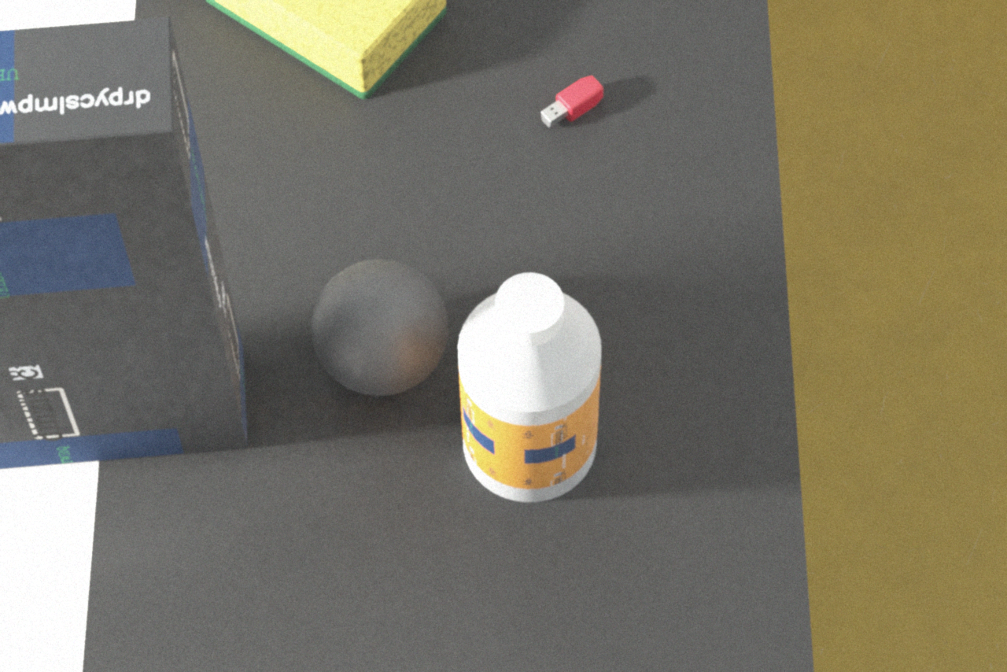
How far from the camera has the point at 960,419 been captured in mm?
2098

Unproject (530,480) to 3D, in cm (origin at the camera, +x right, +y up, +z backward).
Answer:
(1.3, -6.9, -117.7)

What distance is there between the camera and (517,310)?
1.089 metres

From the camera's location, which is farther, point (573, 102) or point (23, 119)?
point (573, 102)

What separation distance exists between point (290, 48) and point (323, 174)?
0.078 meters

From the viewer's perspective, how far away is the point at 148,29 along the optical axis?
0.987m

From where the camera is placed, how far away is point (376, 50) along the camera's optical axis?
128.5cm

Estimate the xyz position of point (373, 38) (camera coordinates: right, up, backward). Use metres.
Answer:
(-0.067, 0.154, -1.281)

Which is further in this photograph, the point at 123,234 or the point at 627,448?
the point at 627,448

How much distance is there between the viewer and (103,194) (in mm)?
1000

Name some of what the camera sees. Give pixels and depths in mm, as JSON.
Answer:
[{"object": "ball", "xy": [379, 327], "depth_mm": 1174}, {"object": "bottle", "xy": [529, 389], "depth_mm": 1108}]

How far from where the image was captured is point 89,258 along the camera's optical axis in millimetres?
1043

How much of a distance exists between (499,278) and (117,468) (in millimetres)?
215

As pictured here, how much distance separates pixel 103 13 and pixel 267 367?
0.782 feet

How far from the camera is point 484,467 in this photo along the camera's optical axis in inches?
46.62

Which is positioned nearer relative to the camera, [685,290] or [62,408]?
[62,408]

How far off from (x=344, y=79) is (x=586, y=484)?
10.34 inches

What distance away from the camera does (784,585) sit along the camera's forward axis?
117.7cm
